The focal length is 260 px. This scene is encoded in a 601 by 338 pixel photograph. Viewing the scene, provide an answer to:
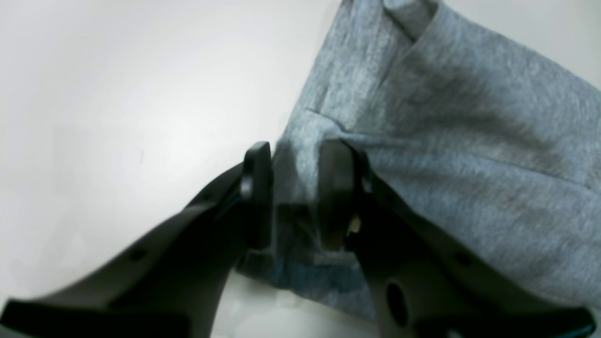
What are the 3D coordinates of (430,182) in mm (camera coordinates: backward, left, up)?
(-131, -64, -6)

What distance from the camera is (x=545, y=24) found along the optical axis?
0.435ft

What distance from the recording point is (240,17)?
12.9cm

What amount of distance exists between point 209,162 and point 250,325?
9.3 cm

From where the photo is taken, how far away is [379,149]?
5.05 inches

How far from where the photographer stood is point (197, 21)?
129 millimetres

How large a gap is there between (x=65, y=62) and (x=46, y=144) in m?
0.043

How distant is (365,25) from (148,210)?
0.142 metres

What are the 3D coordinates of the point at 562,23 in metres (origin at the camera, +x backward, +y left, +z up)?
(-0.133, -0.137, 0.079)

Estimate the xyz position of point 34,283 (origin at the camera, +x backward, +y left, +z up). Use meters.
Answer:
(-0.134, 0.146, -0.060)

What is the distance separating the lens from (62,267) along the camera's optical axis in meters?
0.134

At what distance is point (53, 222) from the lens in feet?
0.433

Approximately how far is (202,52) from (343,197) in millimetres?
106

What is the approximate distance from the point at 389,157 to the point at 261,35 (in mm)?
90

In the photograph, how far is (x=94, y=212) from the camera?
0.435ft

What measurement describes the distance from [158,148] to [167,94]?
2.8 cm

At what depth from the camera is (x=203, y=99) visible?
0.432 ft

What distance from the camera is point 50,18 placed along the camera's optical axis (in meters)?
0.126
